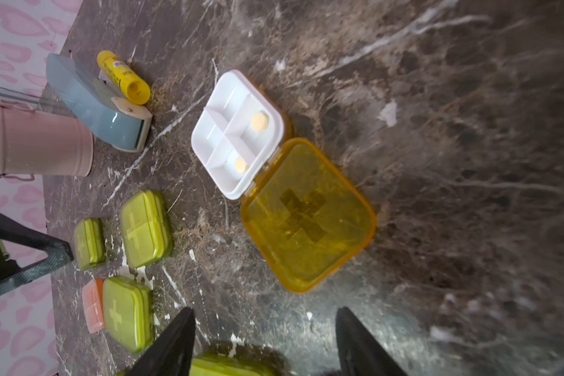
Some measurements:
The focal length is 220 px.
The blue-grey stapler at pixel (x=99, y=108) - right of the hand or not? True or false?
False

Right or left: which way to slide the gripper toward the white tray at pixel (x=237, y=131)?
Left

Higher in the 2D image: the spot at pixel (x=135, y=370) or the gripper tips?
The gripper tips

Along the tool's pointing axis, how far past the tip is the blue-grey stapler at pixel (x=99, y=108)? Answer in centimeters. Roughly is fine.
16 cm

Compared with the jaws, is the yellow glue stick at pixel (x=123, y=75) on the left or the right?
Left

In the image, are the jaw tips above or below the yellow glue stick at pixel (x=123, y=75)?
Below

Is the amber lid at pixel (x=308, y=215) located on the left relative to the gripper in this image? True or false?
False

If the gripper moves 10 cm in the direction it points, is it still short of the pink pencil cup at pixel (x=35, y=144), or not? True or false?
True

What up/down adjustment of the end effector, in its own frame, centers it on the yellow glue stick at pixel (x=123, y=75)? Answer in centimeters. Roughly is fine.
Up by 9 cm

